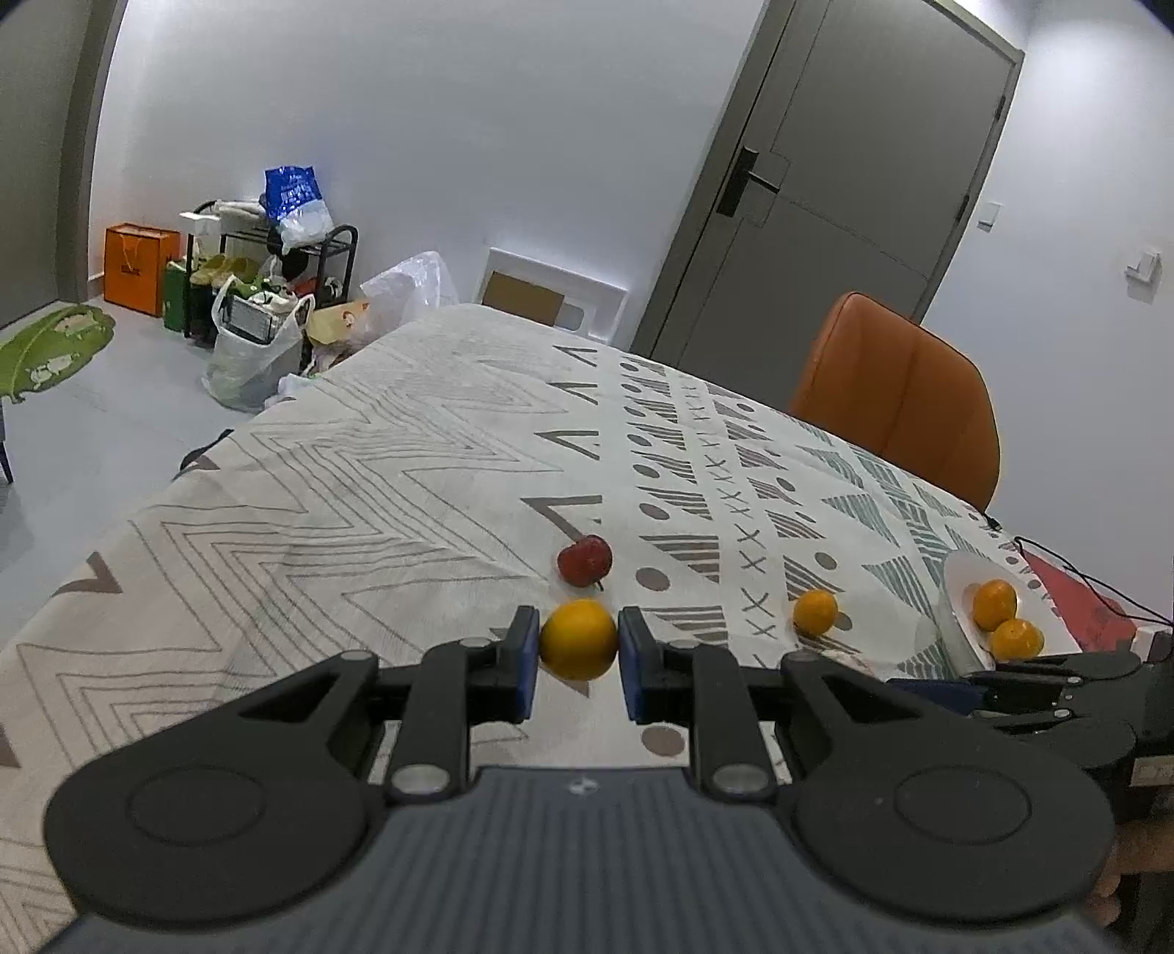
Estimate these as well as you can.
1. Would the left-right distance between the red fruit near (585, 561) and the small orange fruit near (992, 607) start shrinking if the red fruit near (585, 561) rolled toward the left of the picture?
no
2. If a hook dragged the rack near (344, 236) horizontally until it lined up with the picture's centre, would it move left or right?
right
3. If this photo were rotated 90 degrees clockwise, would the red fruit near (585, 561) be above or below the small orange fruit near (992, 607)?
above
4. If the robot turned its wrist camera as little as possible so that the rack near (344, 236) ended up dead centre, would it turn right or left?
left
